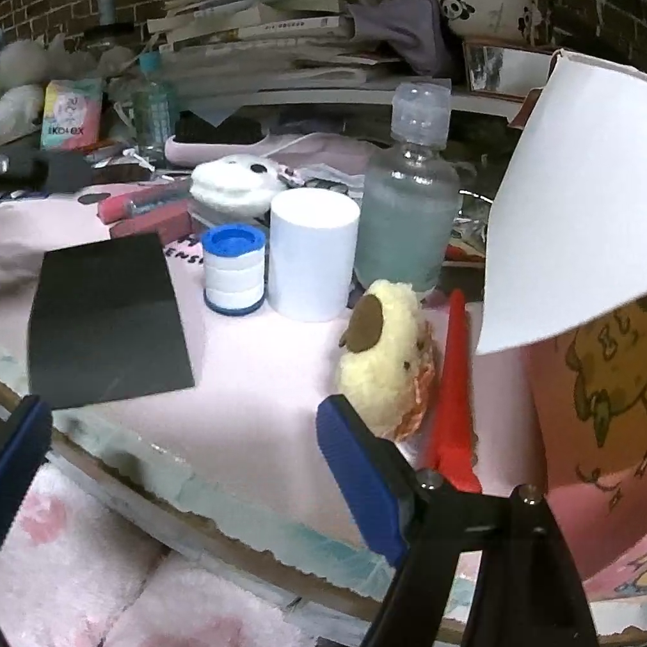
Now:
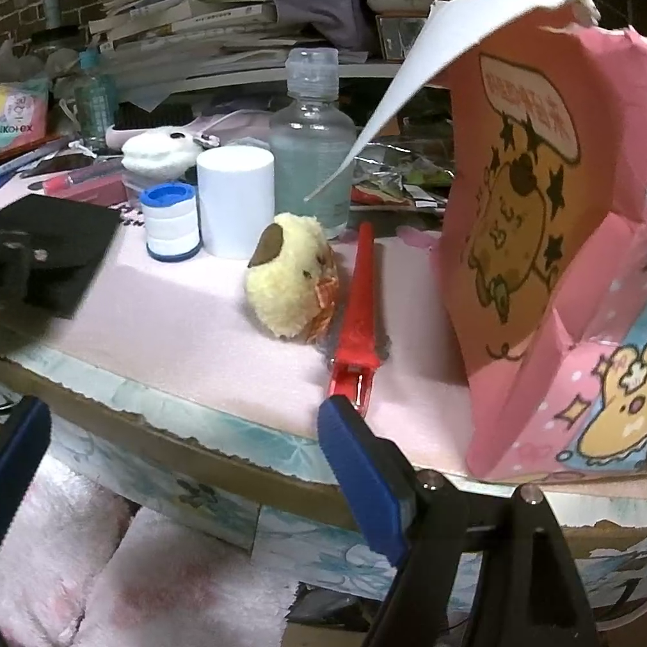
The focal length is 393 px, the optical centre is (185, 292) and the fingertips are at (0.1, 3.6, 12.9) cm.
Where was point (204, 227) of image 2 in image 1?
[271, 279]
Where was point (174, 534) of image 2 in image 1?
[207, 584]
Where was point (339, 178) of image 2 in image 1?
[438, 240]
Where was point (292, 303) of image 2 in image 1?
[390, 402]
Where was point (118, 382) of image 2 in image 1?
[183, 475]
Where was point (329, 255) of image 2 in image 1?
[426, 335]
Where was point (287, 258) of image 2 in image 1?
[388, 346]
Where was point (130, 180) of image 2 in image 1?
[197, 211]
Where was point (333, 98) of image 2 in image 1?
[441, 148]
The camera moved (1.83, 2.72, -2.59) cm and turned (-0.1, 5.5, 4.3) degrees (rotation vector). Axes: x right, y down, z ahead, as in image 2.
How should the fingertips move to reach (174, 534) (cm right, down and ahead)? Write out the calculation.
Match in image 1: (207, 584)
Lens distortion: too large to triangulate
Depth ≈ 24.8 cm
Right of the camera ≈ -0.8 cm
Down from the camera ≈ 17.6 cm
Offset = (right, down, depth) − fingertips = (-0.8, 17.6, 24.8) − (0.1, 3.6, 12.9) = (-0.9, 14.0, 11.9) cm
Between the fingers? no
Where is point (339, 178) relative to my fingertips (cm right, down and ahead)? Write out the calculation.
Match in image 1: (438, 240)
Lens distortion: large, but it has little effect on this depth
With the camera's turn undone = (438, 240) rotated by (0.1, -5.5, -4.3) degrees = (383, 226)
Parallax in y = 226 − 178 = 48 px
Pixels from centre = 226 − 292 = -66 px
Depth = (focal length × move down − pixels from centre × move ahead) / parallax = (393 × 2.72 − (-66) × (-2.59)) / 48 = (1068.96 − 170.94) / 48 = 898.02 / 48 = 18.7 cm
Right of the camera ≈ 8.0 cm
Down from the camera ≈ -6.0 cm
Offset = (right, down, depth) − fingertips = (8.0, -6.0, 18.7) − (0.1, 3.6, 12.9) = (7.9, -9.6, 5.8) cm
Between the fingers? no
